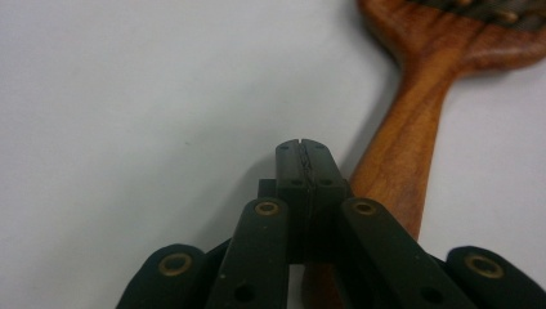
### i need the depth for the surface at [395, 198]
85 millimetres

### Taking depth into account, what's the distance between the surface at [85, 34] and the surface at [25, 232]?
98 millimetres

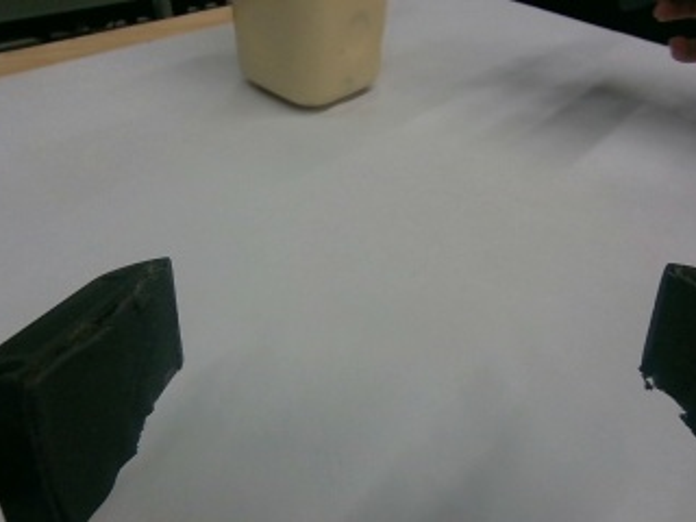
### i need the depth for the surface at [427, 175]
279 millimetres

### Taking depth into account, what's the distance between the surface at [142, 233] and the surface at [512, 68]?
338 millimetres

